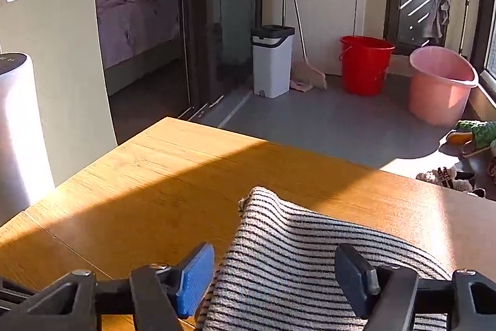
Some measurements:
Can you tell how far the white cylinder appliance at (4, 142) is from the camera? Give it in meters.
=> 0.323 m
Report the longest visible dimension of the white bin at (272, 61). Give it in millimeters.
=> 408 mm
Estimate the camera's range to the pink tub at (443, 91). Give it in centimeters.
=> 163.6 cm
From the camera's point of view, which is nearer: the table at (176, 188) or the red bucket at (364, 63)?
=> The table
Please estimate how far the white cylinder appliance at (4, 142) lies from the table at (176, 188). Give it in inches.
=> 8.8 in
